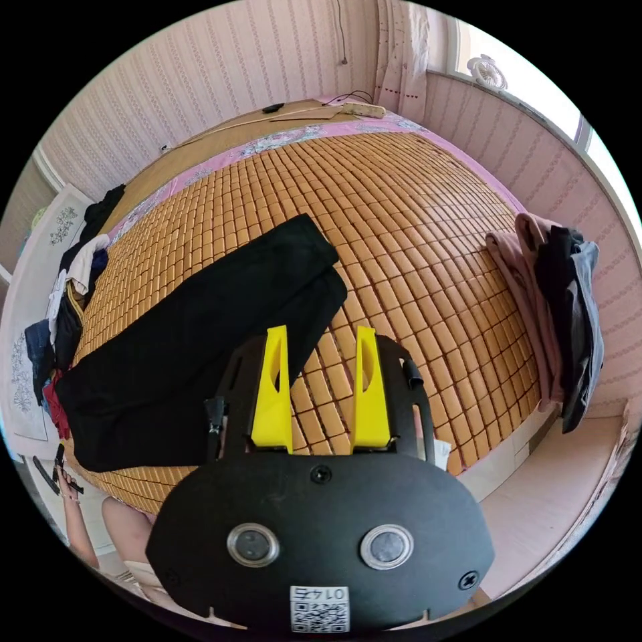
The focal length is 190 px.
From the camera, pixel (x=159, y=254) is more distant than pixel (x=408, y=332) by 9.5 centimetres.
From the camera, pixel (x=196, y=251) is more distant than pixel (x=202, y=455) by 10.3 centimetres.
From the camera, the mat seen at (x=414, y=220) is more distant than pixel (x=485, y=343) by 6.4 centimetres.
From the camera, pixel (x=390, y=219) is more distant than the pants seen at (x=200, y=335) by 3.7 centimetres.
